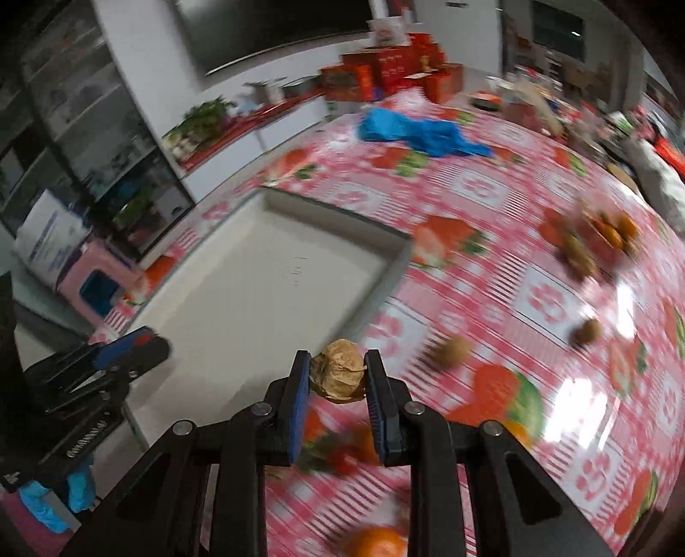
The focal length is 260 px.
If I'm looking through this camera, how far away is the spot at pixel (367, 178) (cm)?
33.6
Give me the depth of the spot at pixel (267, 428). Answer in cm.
7.1
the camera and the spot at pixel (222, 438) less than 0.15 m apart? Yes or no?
yes
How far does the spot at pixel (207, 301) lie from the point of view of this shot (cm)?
26.6
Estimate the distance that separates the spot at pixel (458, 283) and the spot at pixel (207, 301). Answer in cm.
25.8
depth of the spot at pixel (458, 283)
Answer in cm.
22.5
